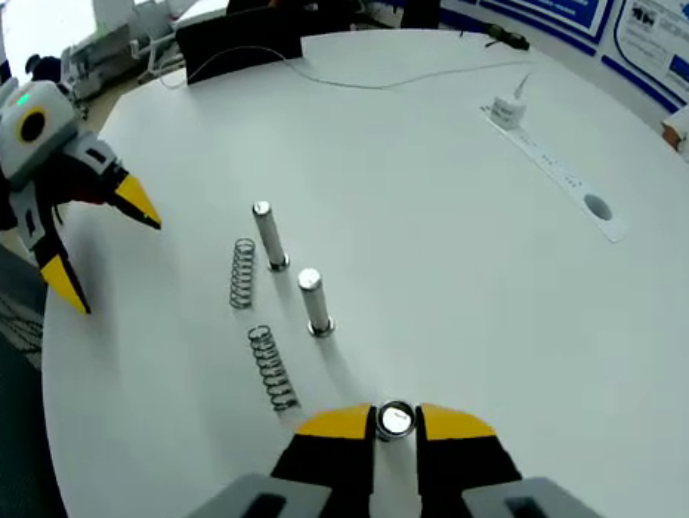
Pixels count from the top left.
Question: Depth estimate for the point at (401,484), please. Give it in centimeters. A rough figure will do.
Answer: Estimated at 14 cm.

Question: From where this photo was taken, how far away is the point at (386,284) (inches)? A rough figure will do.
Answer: Around 8 in.

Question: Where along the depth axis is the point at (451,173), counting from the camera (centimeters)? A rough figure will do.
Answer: Its depth is about 29 cm.

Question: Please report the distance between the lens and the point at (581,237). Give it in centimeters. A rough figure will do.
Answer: I'd say 24 cm.

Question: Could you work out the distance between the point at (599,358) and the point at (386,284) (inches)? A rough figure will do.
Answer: Somewhere around 7 in.

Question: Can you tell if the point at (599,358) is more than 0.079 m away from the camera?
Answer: Yes.

